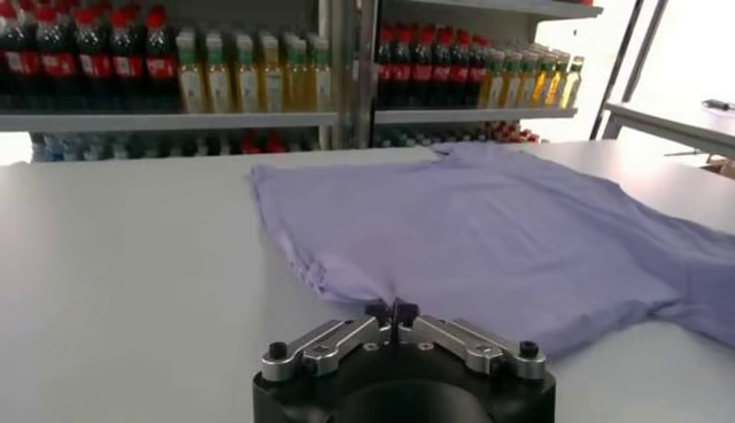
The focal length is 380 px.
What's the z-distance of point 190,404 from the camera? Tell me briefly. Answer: Roughly 24.4 cm.
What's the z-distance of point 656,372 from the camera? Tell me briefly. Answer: It's 29.8 cm away.
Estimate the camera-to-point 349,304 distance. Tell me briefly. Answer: 33.6 cm.
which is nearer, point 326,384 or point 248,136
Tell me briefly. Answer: Point 326,384.
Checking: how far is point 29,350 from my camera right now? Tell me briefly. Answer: I'd estimate 26.9 cm.
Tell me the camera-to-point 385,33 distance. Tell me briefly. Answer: 116.1 cm from the camera.
